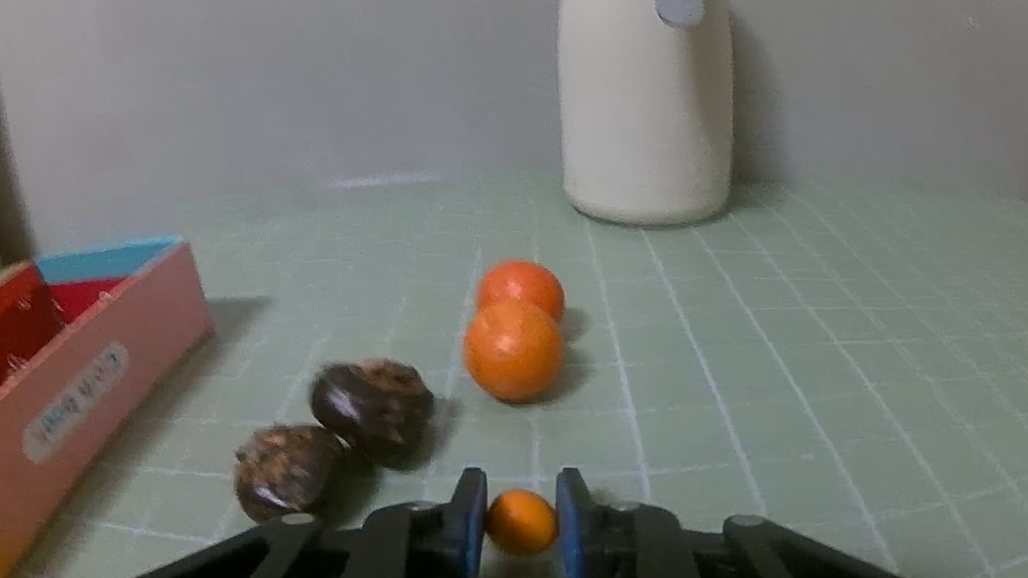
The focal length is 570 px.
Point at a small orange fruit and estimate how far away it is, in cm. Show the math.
Position in the image: (512, 341)
Edge pixels: (497, 397), (528, 302)
Size in the image = sqrt((528 - 497)^2 + (397 - 302)^2) = 100 px
Real size ≈ 4.0 cm
Distance = focal length * real size / size in the image = 570 * 4.0 / 100 = 22.8 cm
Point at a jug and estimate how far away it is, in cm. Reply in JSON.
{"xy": [642, 51], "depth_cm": 32.8}
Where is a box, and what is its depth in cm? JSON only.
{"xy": [41, 365], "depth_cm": 17.4}
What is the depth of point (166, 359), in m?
0.27
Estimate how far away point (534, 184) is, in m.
0.51
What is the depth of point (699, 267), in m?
0.34
